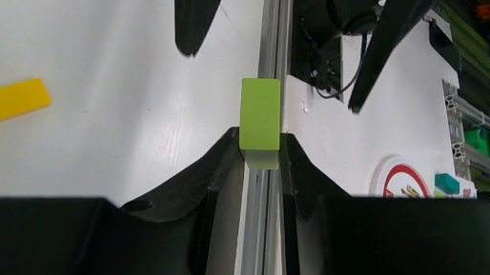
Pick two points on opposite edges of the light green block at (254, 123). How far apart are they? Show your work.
Actual size ≈ 1.3 cm
Opposite edges: (240, 123), (279, 124)
Size in pixels = √((279 - 240)² + (124 - 123)²) = 39 px
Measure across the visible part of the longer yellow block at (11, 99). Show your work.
Actual size ≈ 2.6 cm
Opposite edges: (7, 86), (17, 115)
Size in pixels = √((17 - 7)² + (115 - 86)²) = 31 px
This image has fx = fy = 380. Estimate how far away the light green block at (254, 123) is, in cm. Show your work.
Distance from the camera = focal length × actual size / size in pixels = 380 × 1.3 / 39 = 12.7 cm
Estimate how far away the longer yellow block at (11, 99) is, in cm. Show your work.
Distance from the camera = focal length × actual size / size in pixels = 380 × 2.6 / 31 = 31.9 cm
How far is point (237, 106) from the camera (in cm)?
47.2
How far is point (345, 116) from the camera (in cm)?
60.6
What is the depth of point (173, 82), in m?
0.42
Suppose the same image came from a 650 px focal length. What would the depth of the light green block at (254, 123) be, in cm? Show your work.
Distance from the camera = focal length × actual size / size in pixels = 650 × 1.3 / 39 = 21.7 cm
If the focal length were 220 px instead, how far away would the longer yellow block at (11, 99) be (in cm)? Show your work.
Distance from the camera = focal length × actual size / size in pixels = 220 × 2.6 / 31 = 18.5 cm
